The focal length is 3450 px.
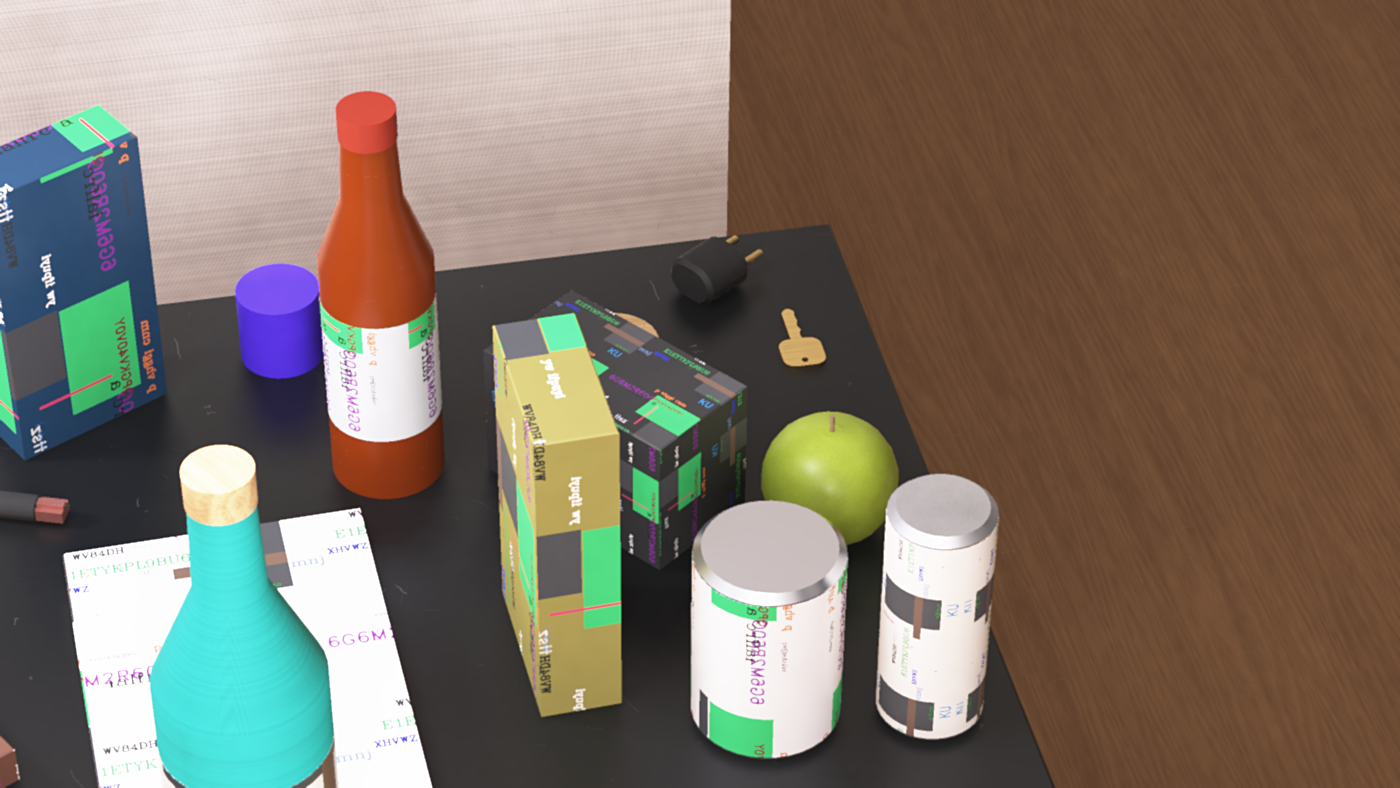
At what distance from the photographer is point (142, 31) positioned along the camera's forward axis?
2.216 meters

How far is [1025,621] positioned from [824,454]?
1.236m

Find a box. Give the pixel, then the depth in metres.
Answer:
[559, 513], 1.623 metres

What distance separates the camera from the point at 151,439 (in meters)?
1.867

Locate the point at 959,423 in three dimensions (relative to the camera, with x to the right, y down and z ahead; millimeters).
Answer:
(239, 27, 3174)

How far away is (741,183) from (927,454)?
1.473 feet

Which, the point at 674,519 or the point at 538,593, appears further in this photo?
the point at 674,519

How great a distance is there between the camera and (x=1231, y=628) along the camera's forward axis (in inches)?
116.74

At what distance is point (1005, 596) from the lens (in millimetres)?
2994

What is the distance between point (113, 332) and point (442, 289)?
21.0cm

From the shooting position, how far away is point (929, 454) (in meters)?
3.140

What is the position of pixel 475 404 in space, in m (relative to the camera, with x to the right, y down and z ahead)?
(-0.123, 0.006, 1.892)

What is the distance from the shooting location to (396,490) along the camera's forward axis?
1828 mm

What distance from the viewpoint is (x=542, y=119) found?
7.626ft

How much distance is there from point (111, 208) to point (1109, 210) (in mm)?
1783

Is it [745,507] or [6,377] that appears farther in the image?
[6,377]

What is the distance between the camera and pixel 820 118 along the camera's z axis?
11.646ft

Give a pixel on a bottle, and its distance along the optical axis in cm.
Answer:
(238,653), 142.2 cm
